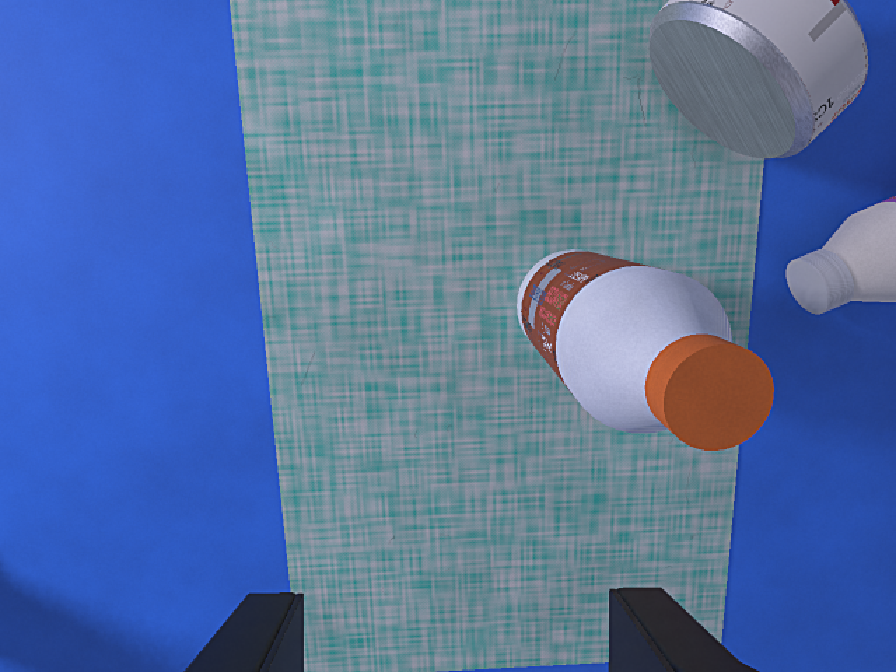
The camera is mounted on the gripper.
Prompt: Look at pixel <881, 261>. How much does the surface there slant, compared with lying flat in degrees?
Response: 29

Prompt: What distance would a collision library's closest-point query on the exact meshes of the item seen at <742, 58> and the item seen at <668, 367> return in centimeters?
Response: 7.5

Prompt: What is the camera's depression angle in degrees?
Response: 77

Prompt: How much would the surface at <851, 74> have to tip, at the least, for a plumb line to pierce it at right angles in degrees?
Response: 36

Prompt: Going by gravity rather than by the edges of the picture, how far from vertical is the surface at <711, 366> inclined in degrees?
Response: 90

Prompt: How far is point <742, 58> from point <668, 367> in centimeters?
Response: 13.8

